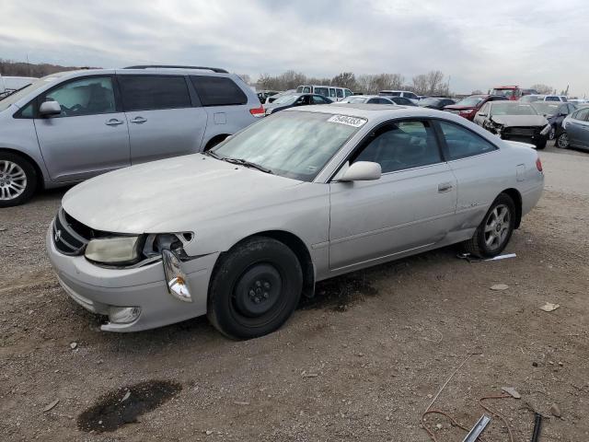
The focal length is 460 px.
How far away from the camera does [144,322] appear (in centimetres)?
280

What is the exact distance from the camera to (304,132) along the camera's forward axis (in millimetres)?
3863

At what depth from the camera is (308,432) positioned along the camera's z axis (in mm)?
2404

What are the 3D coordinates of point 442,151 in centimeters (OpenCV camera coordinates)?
(134, -63, 418)

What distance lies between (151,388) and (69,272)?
0.88m

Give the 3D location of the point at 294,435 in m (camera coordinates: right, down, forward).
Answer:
(0.00, 1.10, 2.38)

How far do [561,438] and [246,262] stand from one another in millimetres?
1996

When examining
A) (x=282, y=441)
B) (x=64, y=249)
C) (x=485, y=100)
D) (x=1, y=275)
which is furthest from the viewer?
(x=485, y=100)

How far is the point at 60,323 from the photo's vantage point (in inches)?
130

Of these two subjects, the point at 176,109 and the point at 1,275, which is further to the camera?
the point at 176,109

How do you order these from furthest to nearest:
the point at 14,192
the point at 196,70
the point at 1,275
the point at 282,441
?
1. the point at 196,70
2. the point at 14,192
3. the point at 1,275
4. the point at 282,441

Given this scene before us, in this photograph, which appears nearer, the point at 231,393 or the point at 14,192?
the point at 231,393

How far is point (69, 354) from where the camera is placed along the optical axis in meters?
2.97

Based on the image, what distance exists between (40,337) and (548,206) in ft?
22.8

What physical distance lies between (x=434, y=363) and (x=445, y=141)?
211 centimetres

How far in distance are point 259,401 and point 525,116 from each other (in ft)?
47.4

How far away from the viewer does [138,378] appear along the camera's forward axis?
9.14ft

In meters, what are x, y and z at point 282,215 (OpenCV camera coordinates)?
(-0.08, -0.04, 3.11)

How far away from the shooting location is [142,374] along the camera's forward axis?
2.82 m

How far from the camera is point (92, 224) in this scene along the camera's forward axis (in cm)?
287

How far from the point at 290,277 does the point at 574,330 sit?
223 cm

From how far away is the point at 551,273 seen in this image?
180 inches

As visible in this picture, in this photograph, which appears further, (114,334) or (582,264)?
(582,264)
